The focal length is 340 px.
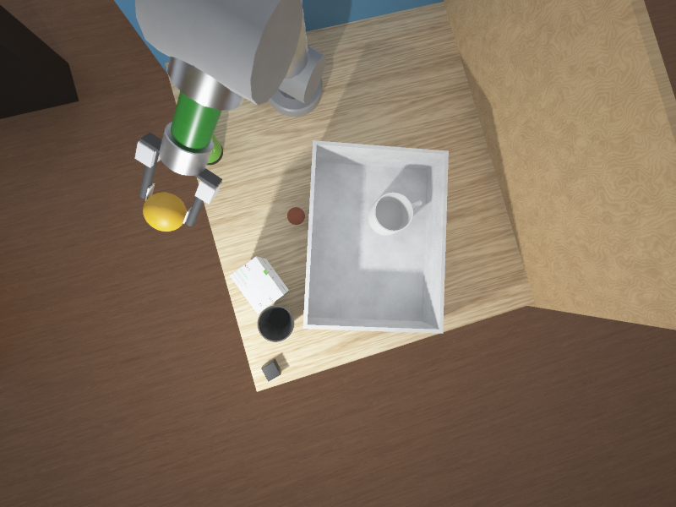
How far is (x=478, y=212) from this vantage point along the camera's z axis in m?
0.88

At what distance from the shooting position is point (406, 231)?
33.63 inches

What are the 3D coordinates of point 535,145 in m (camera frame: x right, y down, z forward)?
(0.420, -0.229, 0.723)

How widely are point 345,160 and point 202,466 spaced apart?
58.52 inches

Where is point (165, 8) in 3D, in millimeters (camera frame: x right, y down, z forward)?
(-150, -213, 294)

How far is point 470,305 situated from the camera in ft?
2.83

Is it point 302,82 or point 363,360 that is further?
point 363,360

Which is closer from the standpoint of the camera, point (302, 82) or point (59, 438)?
point (302, 82)

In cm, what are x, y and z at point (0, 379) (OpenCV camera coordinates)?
(-144.6, 54.1, 145.3)

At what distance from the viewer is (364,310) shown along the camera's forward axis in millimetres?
836

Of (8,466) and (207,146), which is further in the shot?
(8,466)

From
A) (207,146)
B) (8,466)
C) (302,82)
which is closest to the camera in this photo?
(207,146)

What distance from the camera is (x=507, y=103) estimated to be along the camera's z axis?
0.77m

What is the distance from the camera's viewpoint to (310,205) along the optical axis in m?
0.72

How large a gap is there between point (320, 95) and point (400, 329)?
1.922 feet

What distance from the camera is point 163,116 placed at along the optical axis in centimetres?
156.4

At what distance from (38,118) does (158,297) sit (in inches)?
37.82

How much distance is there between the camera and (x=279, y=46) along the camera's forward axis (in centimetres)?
33.6

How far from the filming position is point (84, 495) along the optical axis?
145.8cm

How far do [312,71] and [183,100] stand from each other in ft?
1.32

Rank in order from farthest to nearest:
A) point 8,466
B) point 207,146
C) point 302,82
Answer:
point 8,466 → point 302,82 → point 207,146

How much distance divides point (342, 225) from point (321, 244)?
7.1 centimetres

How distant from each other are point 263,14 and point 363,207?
58.1cm
